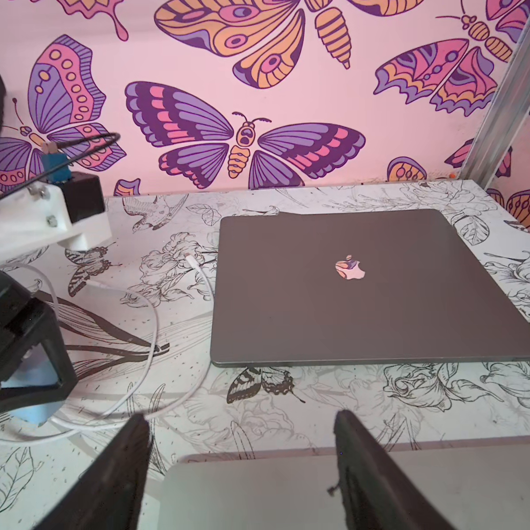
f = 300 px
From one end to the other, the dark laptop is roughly 30.2 cm.
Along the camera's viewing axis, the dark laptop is 32.3 cm out.
